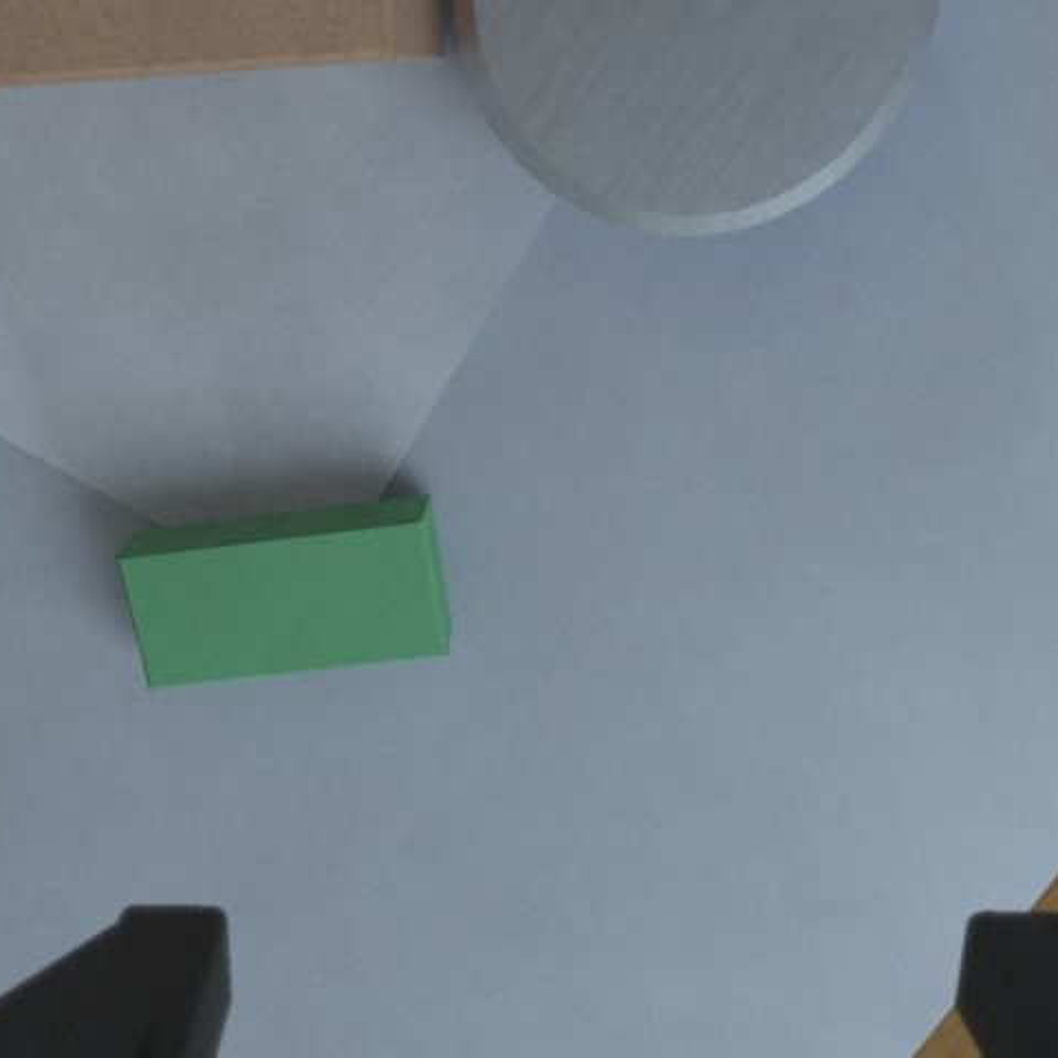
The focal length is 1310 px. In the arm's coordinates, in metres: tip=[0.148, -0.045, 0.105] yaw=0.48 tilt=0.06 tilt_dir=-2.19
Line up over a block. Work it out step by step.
Block: at (287, 591)
Going straight down, the gripper lands at: (562, 371)
Error right in the picture ≈ -0.059 m
Error up in the picture ≈ -0.047 m
Picture right, in the arm's axes = (cos(yaw), sin(yaw)) = (cos(0.48), sin(0.48)) = (0.887, 0.462)
Picture up, in the arm's axes = (-sin(yaw), cos(yaw)) = (-0.462, 0.887)
Move = error right × picture right + error up × picture up = -0.059 × (0.887, 0.462) + (-0.047) × (-0.462, 0.887) = (-0.031, -0.069) m
New position = tip + move = (0.148, -0.045) + (-0.031, -0.069) = (0.117, -0.114) m
Length of the move = √((-0.031)² + (-0.069)²) = 0.076 m
Already lined up (within 0.02 m)? 0.076 ≥ 0.02, so no
